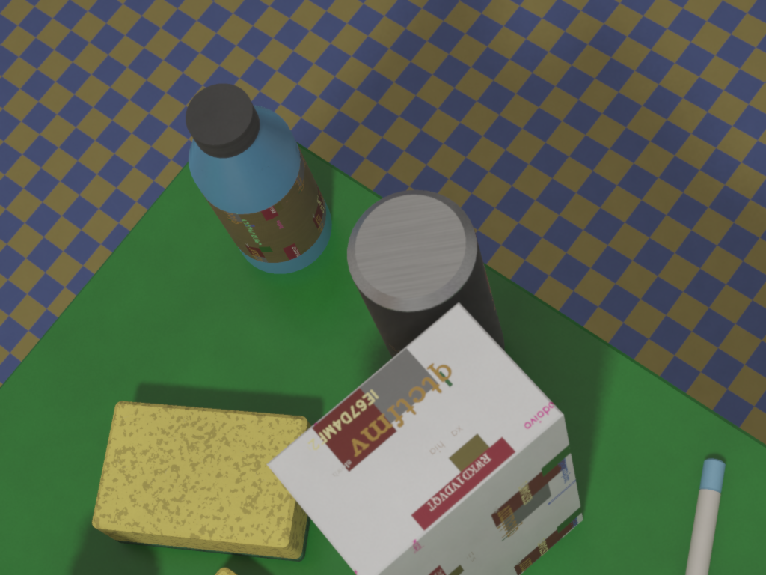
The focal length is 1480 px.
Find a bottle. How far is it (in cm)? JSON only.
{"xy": [256, 180], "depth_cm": 65.8}
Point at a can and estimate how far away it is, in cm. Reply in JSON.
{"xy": [419, 266], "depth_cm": 58.7}
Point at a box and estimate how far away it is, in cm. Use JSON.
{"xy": [438, 463], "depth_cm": 51.6}
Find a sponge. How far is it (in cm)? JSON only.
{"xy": [200, 481], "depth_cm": 67.3}
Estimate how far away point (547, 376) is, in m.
0.702
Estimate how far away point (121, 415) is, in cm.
69.1
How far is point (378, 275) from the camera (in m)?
0.589
